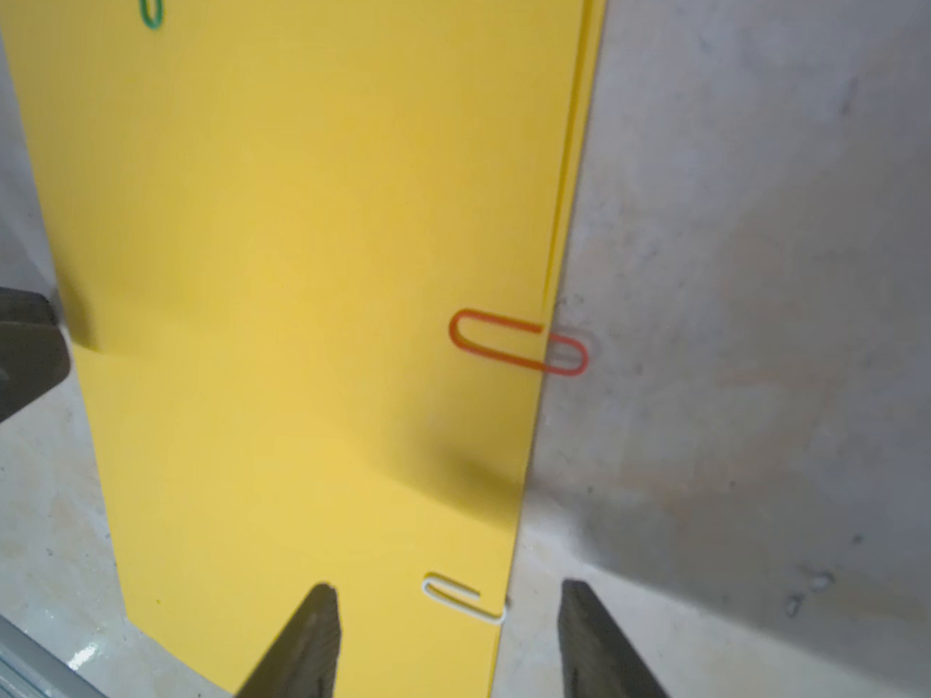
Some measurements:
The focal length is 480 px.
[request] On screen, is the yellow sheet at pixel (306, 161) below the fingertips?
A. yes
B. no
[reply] B.
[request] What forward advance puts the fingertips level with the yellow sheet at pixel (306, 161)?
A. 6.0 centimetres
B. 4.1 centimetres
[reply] B.
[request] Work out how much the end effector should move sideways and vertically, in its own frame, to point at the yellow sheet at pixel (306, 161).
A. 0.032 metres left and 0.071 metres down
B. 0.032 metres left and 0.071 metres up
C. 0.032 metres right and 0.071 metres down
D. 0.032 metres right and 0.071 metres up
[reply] B.
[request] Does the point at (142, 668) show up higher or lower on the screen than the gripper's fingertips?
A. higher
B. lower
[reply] B.
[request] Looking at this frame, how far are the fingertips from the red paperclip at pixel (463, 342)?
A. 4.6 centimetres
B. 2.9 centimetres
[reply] A.
